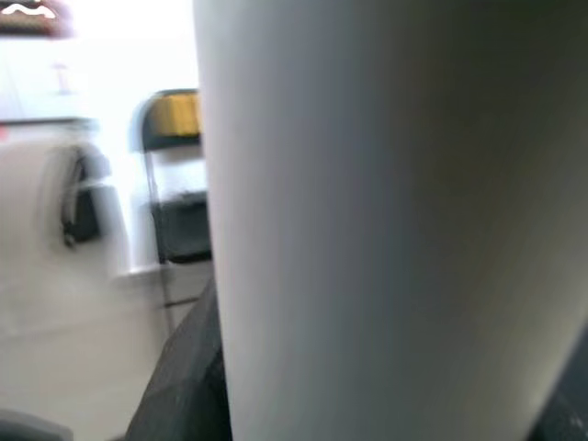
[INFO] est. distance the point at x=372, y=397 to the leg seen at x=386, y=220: 1.2 in.
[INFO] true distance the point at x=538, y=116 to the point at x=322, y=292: 1.4 in.
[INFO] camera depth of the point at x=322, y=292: 2.1 in.
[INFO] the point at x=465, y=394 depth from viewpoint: 2.4 in.
